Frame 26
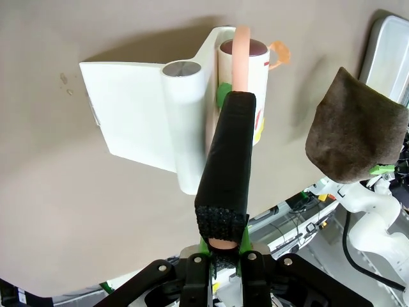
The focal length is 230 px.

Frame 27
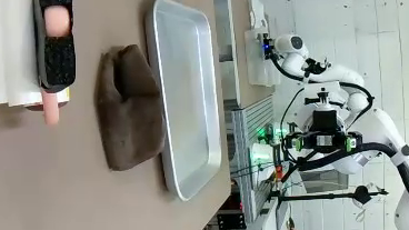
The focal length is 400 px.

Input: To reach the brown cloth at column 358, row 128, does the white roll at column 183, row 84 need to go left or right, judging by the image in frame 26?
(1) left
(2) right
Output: 2
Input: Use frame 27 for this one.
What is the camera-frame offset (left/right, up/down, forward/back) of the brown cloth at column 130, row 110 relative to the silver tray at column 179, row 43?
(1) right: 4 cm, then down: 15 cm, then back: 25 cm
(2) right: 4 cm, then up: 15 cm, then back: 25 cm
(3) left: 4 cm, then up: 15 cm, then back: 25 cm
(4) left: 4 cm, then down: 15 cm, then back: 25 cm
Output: 4
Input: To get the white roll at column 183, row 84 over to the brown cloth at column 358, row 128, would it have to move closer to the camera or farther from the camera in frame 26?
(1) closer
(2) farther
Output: 2
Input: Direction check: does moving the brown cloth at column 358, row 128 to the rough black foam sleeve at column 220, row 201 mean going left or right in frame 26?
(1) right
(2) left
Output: 2
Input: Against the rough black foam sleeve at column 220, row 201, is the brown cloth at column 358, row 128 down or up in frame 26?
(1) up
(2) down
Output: 1
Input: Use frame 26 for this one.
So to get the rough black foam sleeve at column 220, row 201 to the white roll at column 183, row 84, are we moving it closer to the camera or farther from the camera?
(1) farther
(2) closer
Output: 1
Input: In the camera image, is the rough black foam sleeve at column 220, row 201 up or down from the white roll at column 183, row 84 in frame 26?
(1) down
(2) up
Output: 1
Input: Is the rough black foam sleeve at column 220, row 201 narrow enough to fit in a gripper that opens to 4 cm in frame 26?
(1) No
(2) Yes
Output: 2
